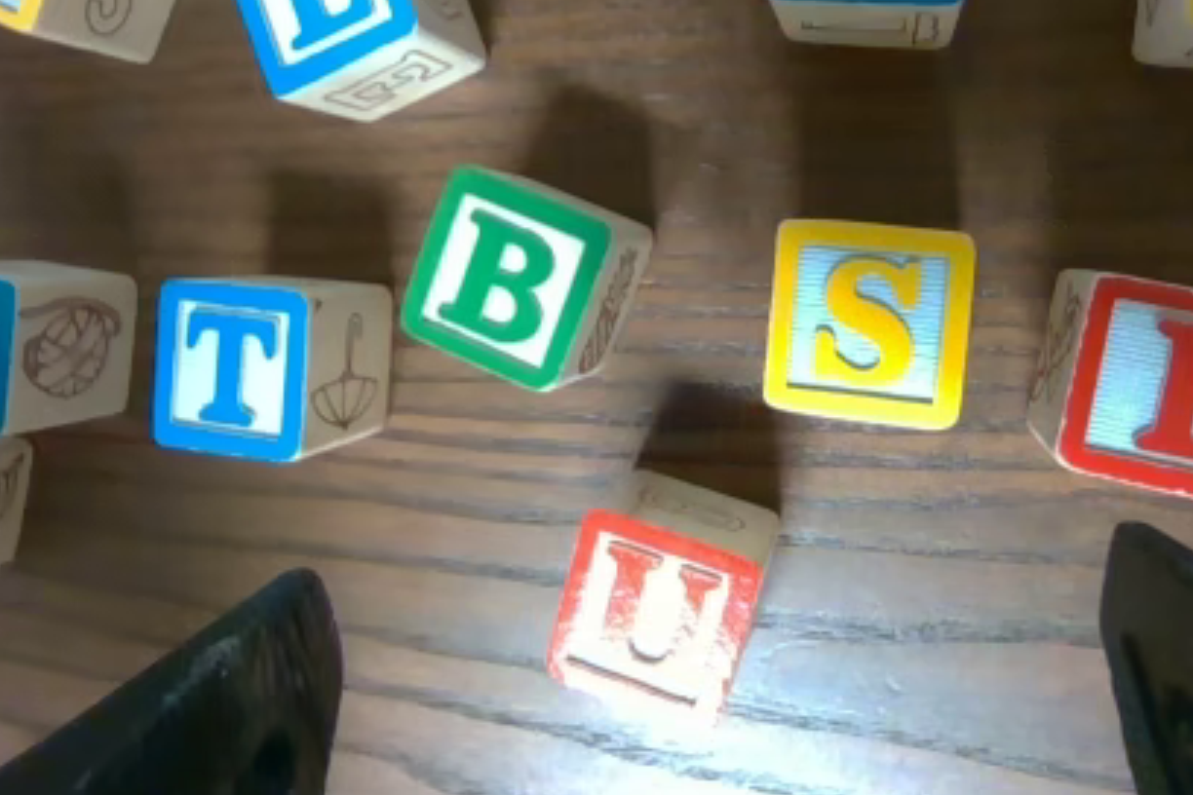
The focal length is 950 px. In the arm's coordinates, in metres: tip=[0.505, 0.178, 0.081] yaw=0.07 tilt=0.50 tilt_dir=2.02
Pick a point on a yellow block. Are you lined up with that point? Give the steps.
Yellow block: pixel (869, 299)
Spot straight below the gripper: (779, 483)
Offset right in the picture ≈ 0.017 m
Offset up in the picture ≈ 0.034 m
Picture right, in the arm's axes = (cos(yaw), sin(yaw)) = (cos(0.07), sin(0.07)) = (0.998, 0.070)
Picture up, in the arm's axes = (-sin(yaw), cos(yaw)) = (-0.070, 0.998)
Move = offset right × picture right + offset up × picture up = 0.017 × (0.998, 0.070) + 0.034 × (-0.070, 0.998) = (0.015, 0.035) m
New position = tip + move = (0.505, 0.178) + (0.015, 0.035) = (0.520, 0.213) m
Distance to move = √(0.015² + 0.035²) = 0.038 m
Lined up (within 0.02 m)? 0.038 ≥ 0.02, so no
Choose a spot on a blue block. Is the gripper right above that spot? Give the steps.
Blue block: pixel (226, 393)
Spot straight below the gripper: (779, 483)
Offset right in the picture ≈ -0.094 m
Offset up in the picture ≈ 0.017 m
Picture right, in the arm's axes = (cos(yaw), sin(yaw)) = (cos(0.07), sin(0.07)) = (0.998, 0.070)
Picture up, in the arm's axes = (-sin(yaw), cos(yaw)) = (-0.070, 0.998)
Move = offset right × picture right + offset up × picture up = -0.094 × (0.998, 0.070) + 0.017 × (-0.070, 0.998) = (-0.095, 0.010) m
New position = tip + move = (0.505, 0.178) + (-0.095, 0.010) = (0.410, 0.188) m
Distance to move = √((-0.095)² + 0.010²) = 0.096 m
Lined up (within 0.02 m)? 0.096 ≥ 0.02, so no
